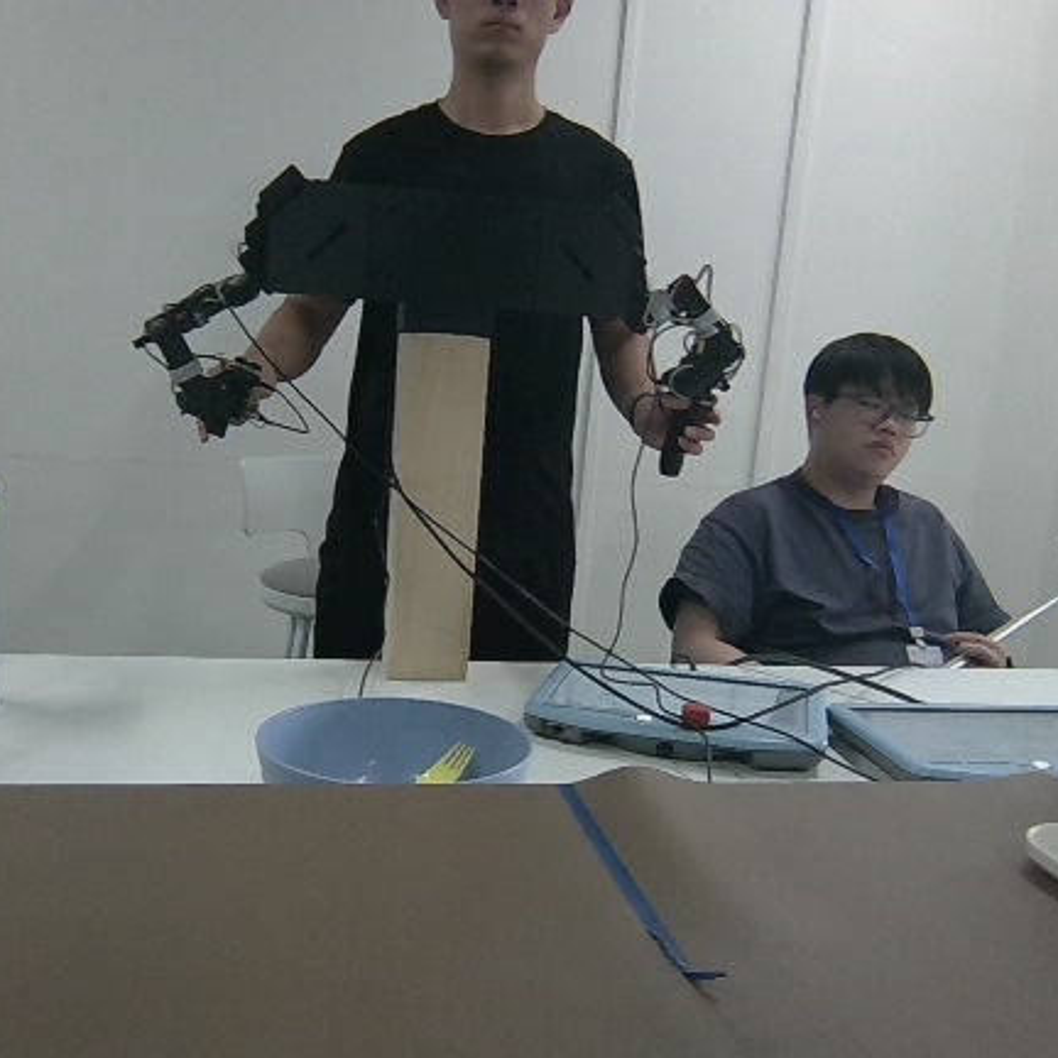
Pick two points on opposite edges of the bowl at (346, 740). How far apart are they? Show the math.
Physical span ≈ 19.6 cm
Opposite edges: (255, 740), (530, 740)
Span in the image = 530 − 255 = 275 px
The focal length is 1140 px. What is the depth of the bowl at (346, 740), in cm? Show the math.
Depth = focal length × physical span ÷ span in the image = 1140 × 19.6 ÷ 275 = 81.3 cm
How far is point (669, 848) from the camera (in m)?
0.631
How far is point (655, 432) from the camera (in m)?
1.503
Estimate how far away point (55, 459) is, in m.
2.368
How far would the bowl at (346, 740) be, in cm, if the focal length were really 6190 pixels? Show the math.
Depth = focal length × physical span ÷ span in the image = 6190 × 19.6 ÷ 275 = 441.2 cm
